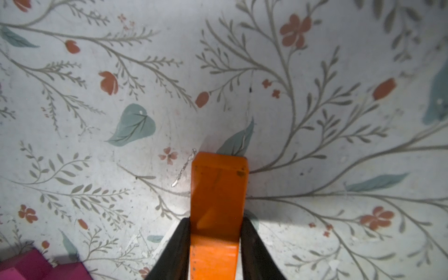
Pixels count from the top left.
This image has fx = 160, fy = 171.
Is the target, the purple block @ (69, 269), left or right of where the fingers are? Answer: Left.
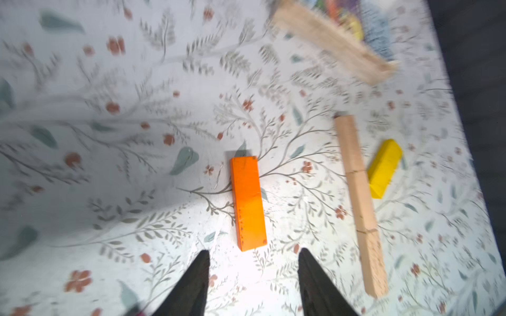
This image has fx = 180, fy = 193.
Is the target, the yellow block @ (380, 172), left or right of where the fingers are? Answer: Right.
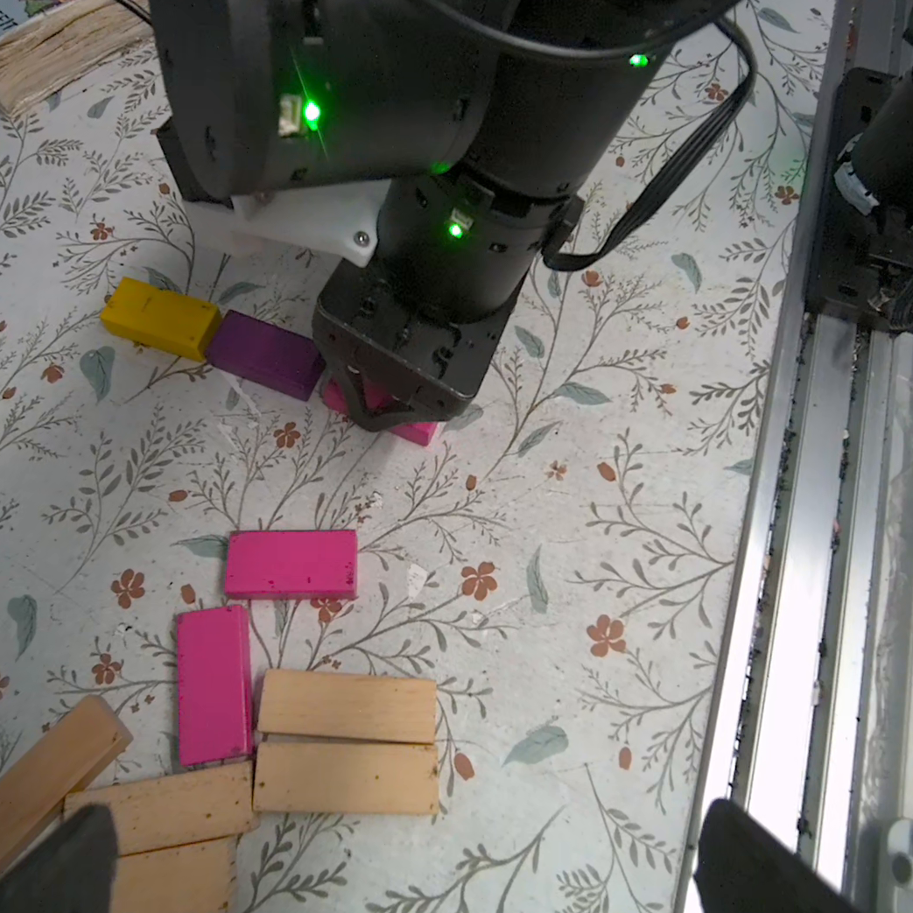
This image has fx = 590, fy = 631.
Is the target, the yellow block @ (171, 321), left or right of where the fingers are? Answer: Left.
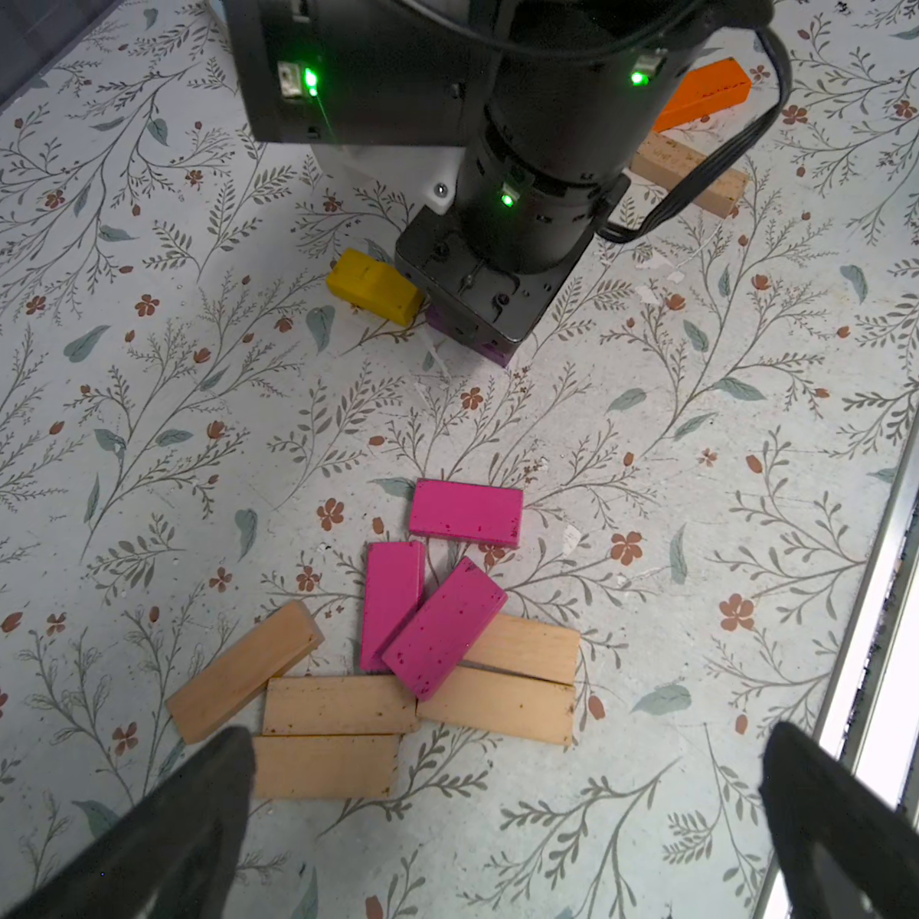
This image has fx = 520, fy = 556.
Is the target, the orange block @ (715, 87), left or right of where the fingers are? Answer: Right.
